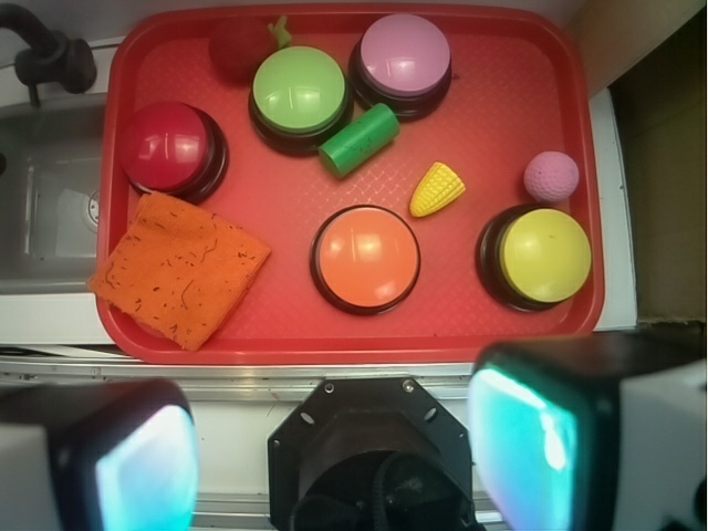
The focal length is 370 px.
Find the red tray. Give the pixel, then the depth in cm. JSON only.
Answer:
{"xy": [278, 333], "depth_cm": 30.7}

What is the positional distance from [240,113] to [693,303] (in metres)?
0.400

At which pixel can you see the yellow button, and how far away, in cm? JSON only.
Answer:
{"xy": [542, 256], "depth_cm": 26.8}

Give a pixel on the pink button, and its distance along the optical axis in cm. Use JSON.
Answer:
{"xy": [406, 54], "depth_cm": 27.6}

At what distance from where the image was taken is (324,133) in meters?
0.290

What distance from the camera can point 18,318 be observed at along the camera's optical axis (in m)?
0.314

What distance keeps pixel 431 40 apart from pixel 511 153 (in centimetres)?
11.4

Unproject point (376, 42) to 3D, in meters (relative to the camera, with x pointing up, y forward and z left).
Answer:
(0.179, 0.279, -0.032)

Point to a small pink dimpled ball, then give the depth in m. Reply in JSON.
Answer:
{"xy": [552, 176], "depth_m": 0.273}

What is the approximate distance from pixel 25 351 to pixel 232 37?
336 millimetres

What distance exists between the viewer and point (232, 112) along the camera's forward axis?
314mm

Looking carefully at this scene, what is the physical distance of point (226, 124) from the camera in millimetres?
313

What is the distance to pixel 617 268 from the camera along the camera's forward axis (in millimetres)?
306

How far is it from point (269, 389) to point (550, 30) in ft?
1.309

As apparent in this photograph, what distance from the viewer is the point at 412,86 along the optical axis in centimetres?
27.8

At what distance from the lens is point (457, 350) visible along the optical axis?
0.963 ft

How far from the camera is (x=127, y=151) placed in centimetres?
28.7

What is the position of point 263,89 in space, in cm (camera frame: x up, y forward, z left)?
(14.2, 28.1, 5.7)
